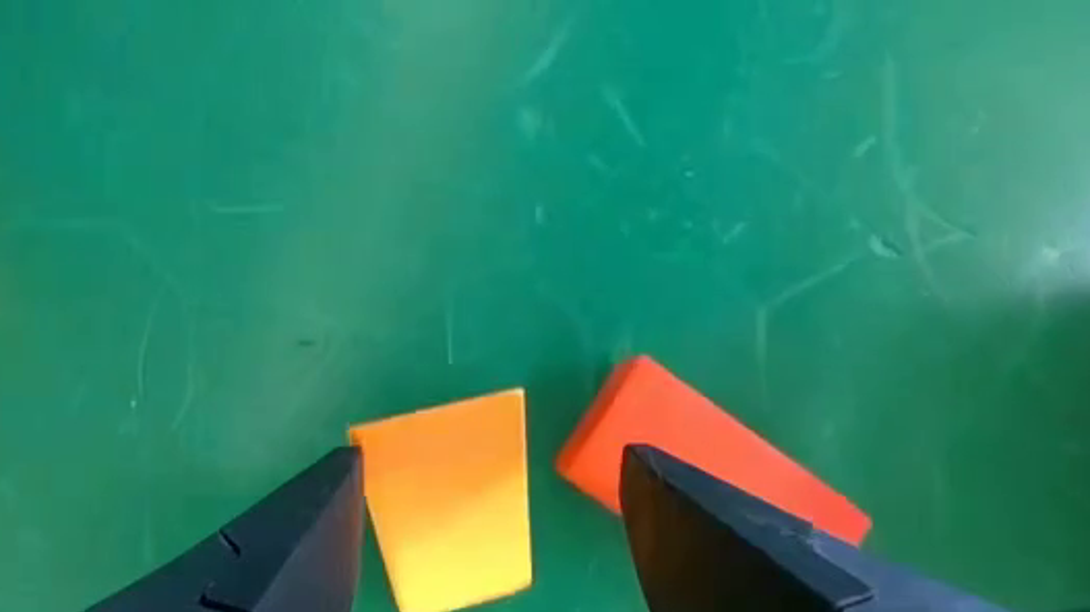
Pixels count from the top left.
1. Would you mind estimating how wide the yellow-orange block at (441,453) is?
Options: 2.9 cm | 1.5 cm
2.9 cm
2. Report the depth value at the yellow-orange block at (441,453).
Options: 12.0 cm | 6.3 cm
12.0 cm
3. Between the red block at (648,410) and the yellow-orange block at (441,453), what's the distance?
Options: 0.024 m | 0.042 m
0.042 m
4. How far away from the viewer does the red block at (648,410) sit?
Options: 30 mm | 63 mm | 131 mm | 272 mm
131 mm
